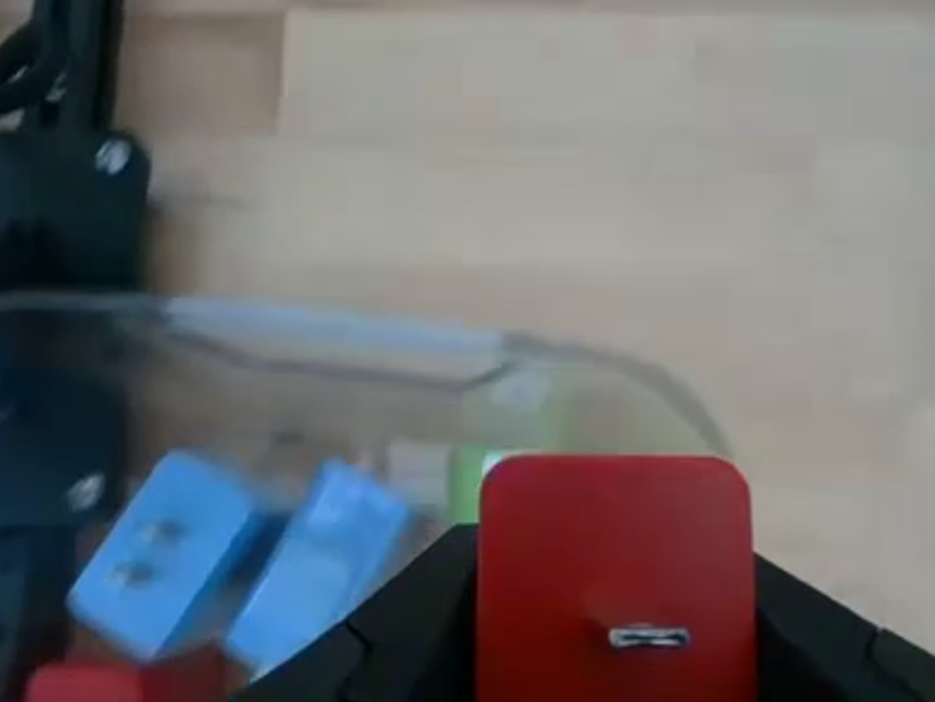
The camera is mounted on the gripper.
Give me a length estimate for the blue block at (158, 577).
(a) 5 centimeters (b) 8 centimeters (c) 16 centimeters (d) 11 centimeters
a
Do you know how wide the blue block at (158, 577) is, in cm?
3 centimeters
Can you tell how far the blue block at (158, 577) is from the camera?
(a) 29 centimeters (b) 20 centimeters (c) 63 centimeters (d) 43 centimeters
b
